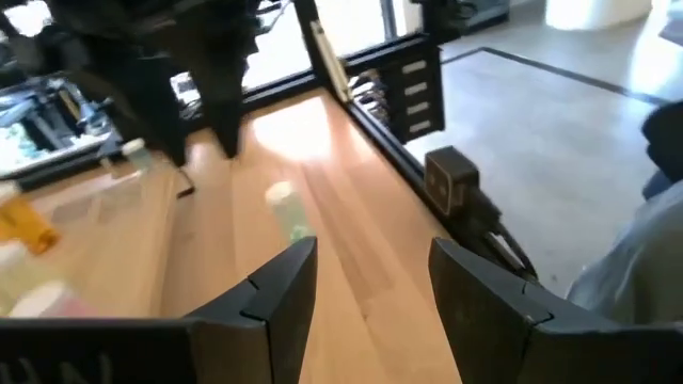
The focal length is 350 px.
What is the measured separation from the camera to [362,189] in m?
0.379

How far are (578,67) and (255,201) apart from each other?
2.614 m

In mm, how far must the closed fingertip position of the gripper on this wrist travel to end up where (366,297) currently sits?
171

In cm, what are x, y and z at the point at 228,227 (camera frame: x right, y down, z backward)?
(-12.8, 3.6, -38.1)

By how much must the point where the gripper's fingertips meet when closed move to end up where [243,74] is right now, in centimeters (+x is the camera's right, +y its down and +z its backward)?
(-6.9, -9.0, -9.3)

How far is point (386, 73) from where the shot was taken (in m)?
0.672

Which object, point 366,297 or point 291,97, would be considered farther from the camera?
point 291,97

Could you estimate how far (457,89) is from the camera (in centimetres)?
242.2

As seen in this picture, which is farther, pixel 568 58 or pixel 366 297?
pixel 568 58

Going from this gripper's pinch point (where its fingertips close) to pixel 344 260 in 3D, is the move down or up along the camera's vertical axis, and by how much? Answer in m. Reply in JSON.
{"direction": "down", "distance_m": 0.039}

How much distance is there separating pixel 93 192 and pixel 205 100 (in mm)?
347

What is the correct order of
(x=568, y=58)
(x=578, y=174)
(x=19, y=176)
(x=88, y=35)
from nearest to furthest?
(x=88, y=35) < (x=19, y=176) < (x=578, y=174) < (x=568, y=58)

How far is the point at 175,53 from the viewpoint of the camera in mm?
176

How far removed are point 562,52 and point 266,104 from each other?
2711 mm

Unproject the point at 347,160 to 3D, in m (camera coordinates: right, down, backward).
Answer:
(0.004, -0.043, -0.432)

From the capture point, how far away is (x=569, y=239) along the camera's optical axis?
122.6cm

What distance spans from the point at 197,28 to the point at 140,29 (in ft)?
0.132

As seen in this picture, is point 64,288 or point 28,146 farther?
point 28,146

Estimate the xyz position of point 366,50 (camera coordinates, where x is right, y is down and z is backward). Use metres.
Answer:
(0.044, -0.289, -0.689)

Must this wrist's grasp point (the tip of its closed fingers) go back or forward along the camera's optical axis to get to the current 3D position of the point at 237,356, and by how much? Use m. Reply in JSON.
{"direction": "back", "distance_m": 0.064}

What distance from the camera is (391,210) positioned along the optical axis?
342mm

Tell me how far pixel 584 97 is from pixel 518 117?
15.87 inches

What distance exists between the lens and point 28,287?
0.862ft

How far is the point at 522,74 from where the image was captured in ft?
7.809

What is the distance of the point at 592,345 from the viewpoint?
1.84 inches

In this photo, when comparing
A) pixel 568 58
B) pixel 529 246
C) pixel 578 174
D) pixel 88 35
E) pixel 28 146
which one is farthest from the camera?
pixel 568 58

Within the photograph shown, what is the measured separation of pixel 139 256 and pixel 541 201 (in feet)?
4.858
